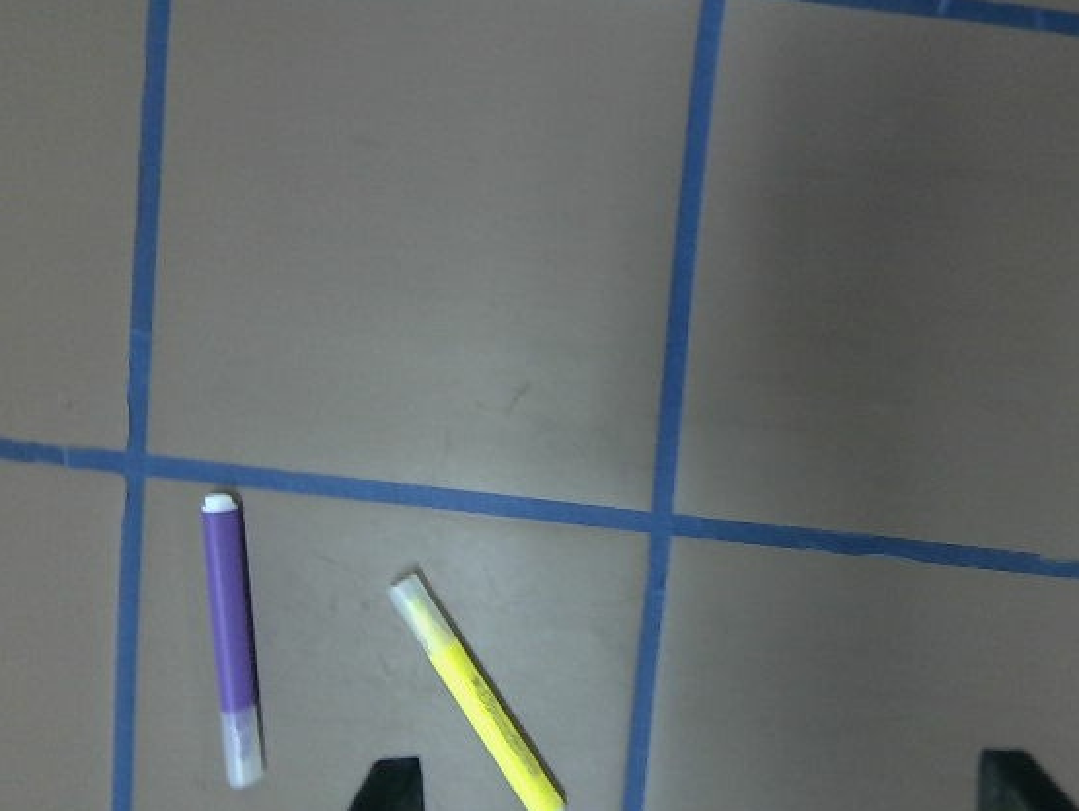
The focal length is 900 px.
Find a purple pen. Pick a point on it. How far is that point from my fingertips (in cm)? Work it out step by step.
Where the fingertips would meet: pixel (694, 774), depth ~ 16.0 cm
Purple pen: pixel (219, 515), depth ~ 40.7 cm
Ahead = object depth - fingertip depth = 40.7 - 16.0 = 24.7 cm
Right of the fingertips ~ -19.5 cm
Down from the fingertips ~ -2.8 cm
Straight-line distance = sqrt(ahead**2 + right**2 + down**2) = sqrt(24.7**2 + (-19.5)**2 + (-2.8)**2) = 31.6 cm
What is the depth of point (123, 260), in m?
0.403
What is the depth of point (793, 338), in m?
0.409
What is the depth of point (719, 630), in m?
0.424
